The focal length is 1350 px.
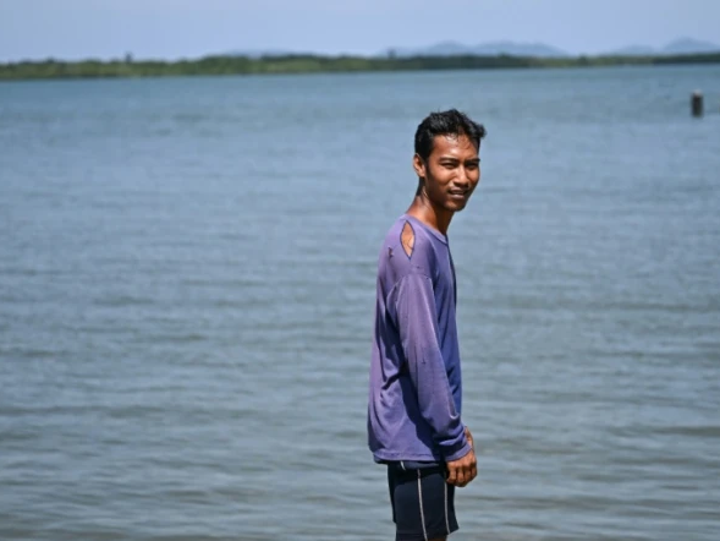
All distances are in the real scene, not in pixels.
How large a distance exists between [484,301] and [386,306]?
37.4 ft

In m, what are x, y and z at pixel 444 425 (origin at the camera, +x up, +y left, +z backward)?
(-0.52, -0.28, -4.54)

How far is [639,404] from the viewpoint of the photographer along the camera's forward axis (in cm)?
1074

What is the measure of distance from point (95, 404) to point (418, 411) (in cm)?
701

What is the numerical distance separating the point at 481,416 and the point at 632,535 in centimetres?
274

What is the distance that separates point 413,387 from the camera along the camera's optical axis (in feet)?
15.1

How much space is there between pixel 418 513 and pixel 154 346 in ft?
30.2

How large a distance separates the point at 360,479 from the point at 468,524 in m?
1.12

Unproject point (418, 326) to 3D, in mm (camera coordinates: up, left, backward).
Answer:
(-185, -195, -4484)

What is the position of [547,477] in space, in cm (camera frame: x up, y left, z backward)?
(-138, -124, -898)

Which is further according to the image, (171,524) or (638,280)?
(638,280)

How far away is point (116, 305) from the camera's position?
16.4 metres

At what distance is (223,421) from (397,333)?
6185 millimetres

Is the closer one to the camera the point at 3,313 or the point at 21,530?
the point at 21,530

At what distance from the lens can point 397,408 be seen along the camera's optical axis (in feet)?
15.3

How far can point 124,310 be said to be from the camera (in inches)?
628

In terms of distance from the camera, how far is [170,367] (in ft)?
41.4

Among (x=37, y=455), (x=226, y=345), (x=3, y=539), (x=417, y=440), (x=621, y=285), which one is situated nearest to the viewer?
(x=417, y=440)

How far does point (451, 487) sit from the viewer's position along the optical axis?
4723 millimetres

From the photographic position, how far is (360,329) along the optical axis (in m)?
14.3

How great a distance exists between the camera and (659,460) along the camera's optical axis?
9242 millimetres

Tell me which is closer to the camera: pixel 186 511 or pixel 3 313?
pixel 186 511

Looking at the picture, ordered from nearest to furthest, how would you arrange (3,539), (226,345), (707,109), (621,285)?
(3,539) < (226,345) < (621,285) < (707,109)
